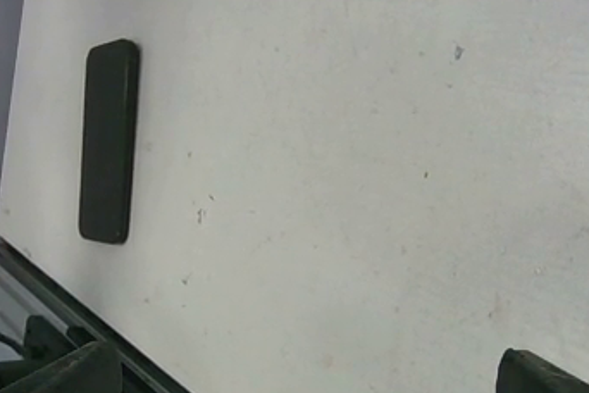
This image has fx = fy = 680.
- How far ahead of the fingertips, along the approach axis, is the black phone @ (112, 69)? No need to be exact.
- 0.35 m
